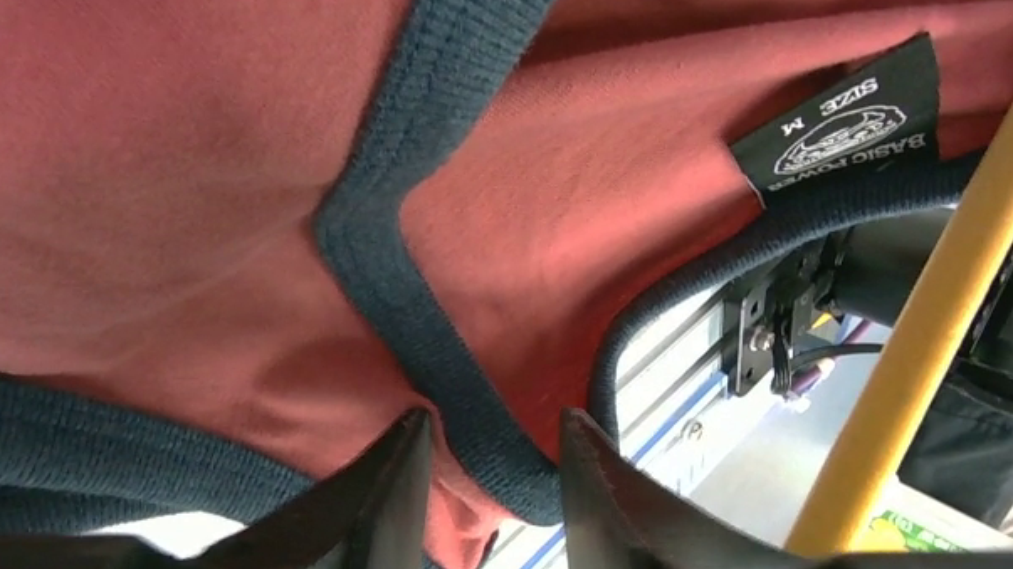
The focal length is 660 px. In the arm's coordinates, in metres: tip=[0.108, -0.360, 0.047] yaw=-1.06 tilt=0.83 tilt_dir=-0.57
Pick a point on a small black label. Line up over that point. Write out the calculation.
Small black label: at (872, 123)
Where the gripper would land: (433, 386)
Gap right in the picture: about 0.108 m
Gap up in the picture: about 0.055 m
Picture right, in the arm's axes = (cos(yaw), sin(yaw)) = (cos(-1.06), sin(-1.06)) = (0.489, -0.872)
Picture up, in the arm's axes = (-sin(yaw), cos(yaw)) = (0.872, 0.489)
Move = gap right * picture right + gap up * picture up = 0.108 * (0.489, -0.872) + 0.055 * (0.872, 0.489) = (0.101, -0.067) m
New position = tip + move = (0.108, -0.360) + (0.101, -0.067) = (0.209, -0.427) m
Length of the move = sqrt(0.101^2 + (-0.067)^2) = 0.121 m
Lined up to begin with (within 0.02 m)? 0.121 >= 0.02, so no
